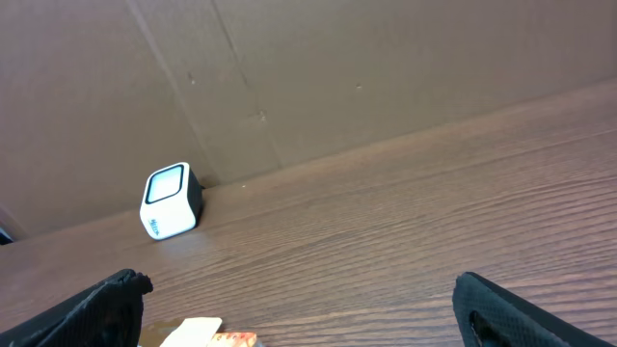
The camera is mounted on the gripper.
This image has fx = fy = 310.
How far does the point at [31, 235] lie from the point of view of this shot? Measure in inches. Roughly 32.0 in
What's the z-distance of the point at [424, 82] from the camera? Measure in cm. Roughly 56.0 cm
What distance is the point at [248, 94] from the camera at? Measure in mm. Roughly 596 mm
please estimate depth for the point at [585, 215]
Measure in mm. Roughly 302 mm
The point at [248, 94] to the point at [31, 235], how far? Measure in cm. Roughly 71.9 cm
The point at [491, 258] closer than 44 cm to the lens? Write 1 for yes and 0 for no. 1
